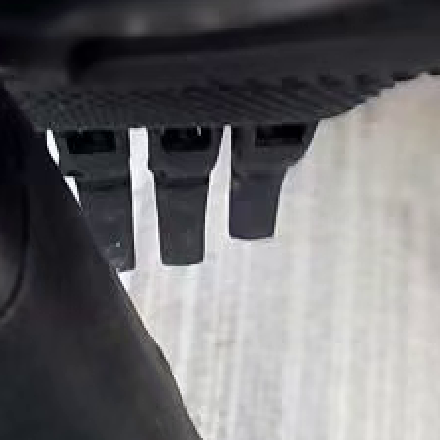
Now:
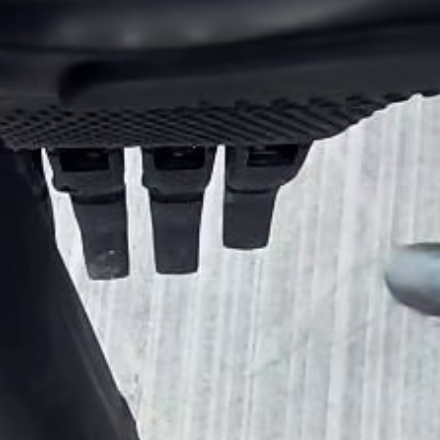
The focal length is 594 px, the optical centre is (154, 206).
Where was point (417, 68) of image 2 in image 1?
on the gripper
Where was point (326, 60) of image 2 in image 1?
on the gripper
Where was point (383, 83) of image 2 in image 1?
on the gripper
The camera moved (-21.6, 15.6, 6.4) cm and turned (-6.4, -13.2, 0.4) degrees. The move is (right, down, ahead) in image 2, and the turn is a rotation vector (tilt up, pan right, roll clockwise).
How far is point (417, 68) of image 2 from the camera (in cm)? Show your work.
Same point in image 1: it moves with the camera, so can't triangulate
Depth ≈ 7.4 cm
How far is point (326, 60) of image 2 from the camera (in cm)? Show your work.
Same point in image 1: it moves with the camera, so can't triangulate
Depth ≈ 7.2 cm
